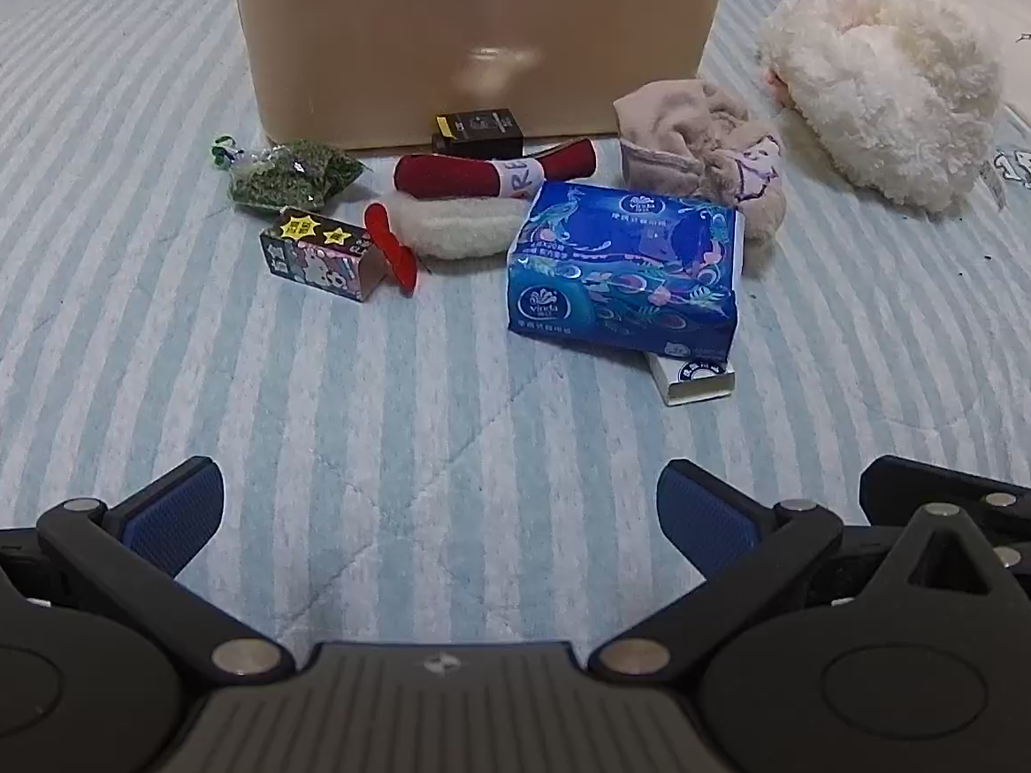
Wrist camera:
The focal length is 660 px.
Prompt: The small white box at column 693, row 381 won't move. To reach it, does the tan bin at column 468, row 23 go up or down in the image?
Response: down

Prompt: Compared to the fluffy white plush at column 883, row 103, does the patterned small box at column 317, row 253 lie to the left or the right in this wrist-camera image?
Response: left

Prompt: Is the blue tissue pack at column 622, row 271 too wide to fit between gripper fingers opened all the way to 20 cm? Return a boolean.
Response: False

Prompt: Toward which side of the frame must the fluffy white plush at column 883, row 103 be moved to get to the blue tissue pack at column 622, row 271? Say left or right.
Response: left

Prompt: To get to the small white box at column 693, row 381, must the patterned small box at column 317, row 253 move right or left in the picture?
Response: right

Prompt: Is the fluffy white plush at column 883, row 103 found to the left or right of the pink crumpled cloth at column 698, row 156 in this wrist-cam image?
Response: right

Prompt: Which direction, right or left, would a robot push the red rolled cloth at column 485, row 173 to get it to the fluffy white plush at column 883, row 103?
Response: right

